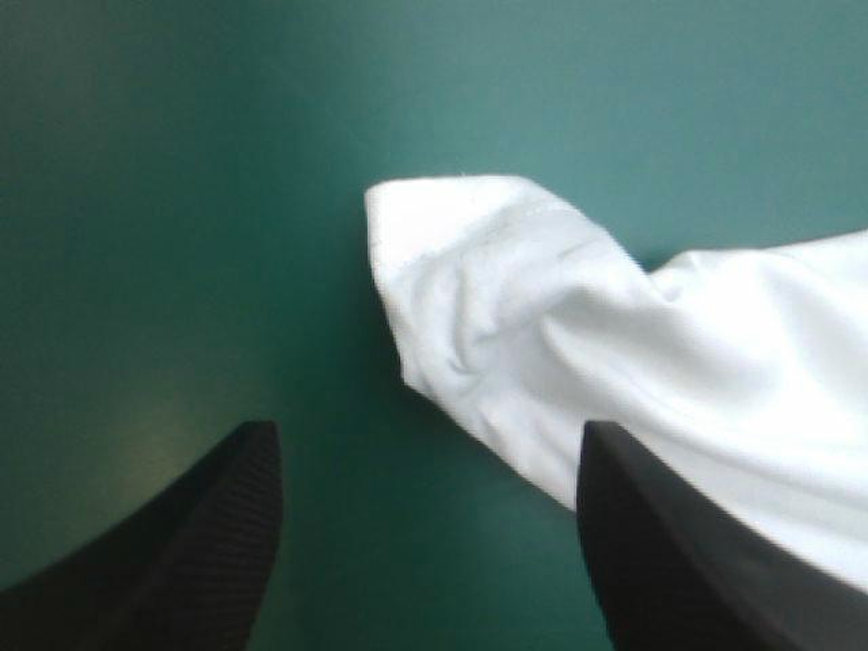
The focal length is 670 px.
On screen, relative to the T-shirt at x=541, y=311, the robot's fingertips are lower.
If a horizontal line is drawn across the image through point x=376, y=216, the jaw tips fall below it.
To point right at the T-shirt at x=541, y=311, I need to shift 0.03 m to the right and 0.00 m up.
